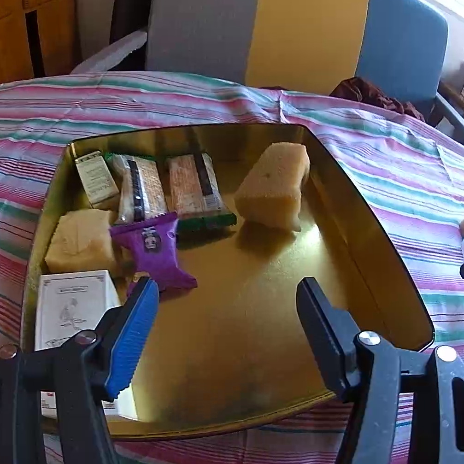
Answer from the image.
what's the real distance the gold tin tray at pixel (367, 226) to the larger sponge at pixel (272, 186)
about 9.4 centimeters
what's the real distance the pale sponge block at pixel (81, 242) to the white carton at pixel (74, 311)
about 6.9 centimeters
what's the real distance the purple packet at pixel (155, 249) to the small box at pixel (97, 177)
about 10.8 centimeters
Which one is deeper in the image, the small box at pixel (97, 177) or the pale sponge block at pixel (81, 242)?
the small box
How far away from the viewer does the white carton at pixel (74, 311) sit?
about 14.8 centimeters
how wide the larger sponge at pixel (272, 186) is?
about 5.2 centimeters
